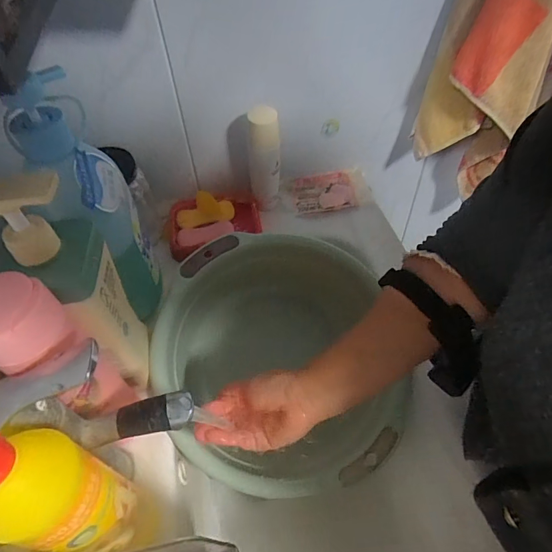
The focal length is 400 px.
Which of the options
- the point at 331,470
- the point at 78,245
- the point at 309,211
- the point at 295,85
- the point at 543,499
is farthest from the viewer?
the point at 309,211

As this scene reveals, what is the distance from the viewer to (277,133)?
1.769 ft

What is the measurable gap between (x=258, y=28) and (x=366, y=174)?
328 millimetres

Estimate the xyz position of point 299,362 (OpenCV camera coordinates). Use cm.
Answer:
(3.5, 12.7, 58.6)

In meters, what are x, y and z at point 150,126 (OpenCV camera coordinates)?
(-0.177, -0.211, 0.562)

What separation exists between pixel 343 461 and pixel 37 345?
0.326 metres

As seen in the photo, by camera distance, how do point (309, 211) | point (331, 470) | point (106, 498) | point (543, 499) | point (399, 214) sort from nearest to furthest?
point (543, 499) → point (106, 498) → point (331, 470) → point (309, 211) → point (399, 214)

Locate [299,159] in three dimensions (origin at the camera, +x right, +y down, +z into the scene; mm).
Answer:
(38, -187, 643)

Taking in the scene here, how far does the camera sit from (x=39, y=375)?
0.259 m

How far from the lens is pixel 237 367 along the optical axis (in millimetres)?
561

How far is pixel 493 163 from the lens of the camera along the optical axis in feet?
2.098

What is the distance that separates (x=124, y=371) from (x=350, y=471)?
0.262m

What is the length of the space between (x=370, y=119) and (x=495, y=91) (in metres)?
0.175

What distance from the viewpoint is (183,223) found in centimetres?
59.9

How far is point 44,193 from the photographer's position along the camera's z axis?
279mm

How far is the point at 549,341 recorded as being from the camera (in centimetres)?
23.0

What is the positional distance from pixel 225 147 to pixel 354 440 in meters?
0.443

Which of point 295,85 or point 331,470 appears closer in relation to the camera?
point 331,470

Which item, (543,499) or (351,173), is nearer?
(543,499)

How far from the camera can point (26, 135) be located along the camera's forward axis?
1.151 ft

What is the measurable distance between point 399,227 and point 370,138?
0.711 ft

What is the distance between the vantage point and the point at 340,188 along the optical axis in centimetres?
66.3
